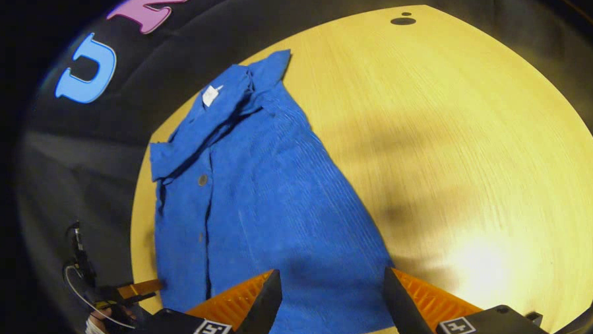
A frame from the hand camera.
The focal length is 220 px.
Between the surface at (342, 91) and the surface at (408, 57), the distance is 4.8 inches.
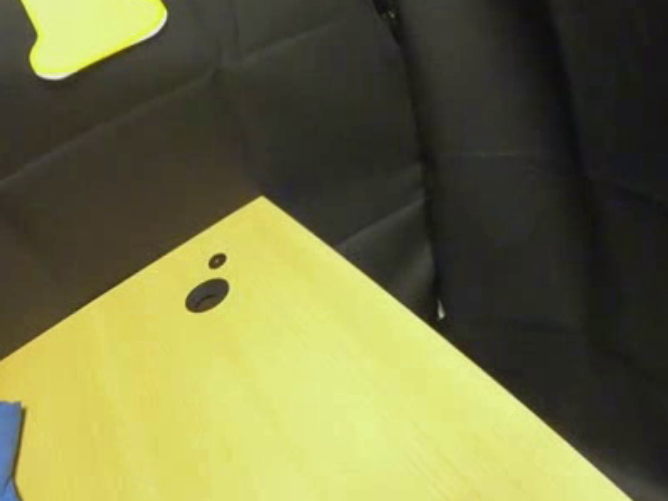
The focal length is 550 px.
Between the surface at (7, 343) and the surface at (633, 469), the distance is 45.0 inches.
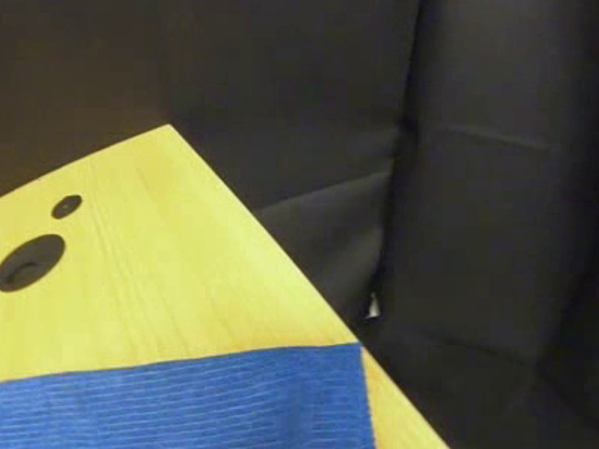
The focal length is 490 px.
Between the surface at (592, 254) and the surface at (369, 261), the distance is 12.9 inches.
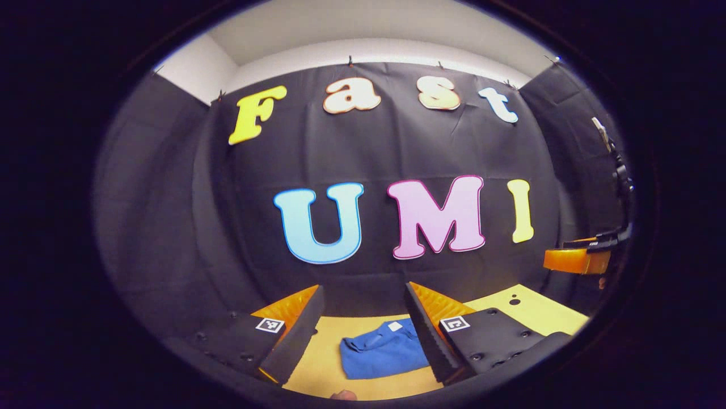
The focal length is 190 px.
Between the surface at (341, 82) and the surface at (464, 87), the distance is 22.7 inches.
